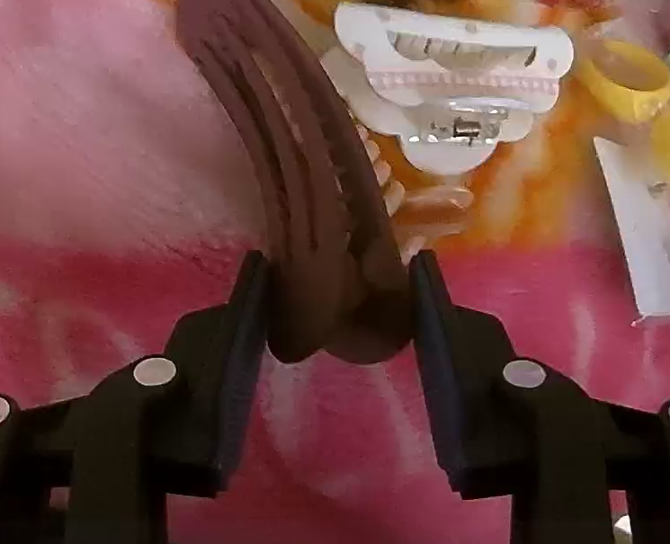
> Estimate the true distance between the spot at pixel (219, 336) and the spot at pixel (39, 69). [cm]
10 centimeters
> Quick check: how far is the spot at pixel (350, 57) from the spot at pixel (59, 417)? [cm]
12 centimeters
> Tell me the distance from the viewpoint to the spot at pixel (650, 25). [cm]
20 centimeters
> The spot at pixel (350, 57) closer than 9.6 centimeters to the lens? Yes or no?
no
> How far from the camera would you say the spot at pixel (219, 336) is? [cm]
9 centimeters
